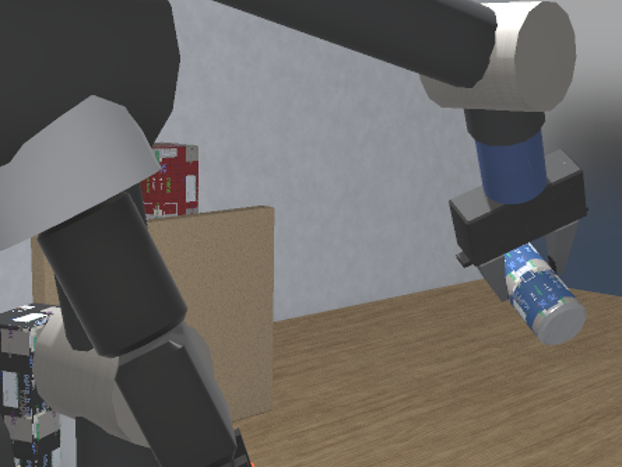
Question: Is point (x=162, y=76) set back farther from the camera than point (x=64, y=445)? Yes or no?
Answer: No.

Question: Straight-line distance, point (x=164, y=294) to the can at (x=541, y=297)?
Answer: 28.0 inches.

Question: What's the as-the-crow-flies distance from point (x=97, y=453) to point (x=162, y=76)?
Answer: 15.3 inches.

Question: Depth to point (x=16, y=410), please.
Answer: 43.1 inches.

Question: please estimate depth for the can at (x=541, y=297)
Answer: 44.3 inches.

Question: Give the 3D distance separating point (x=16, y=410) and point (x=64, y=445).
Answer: 5.7 inches.

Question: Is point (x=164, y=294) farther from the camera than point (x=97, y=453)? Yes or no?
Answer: No.

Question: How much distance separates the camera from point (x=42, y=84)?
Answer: 16.9 inches.

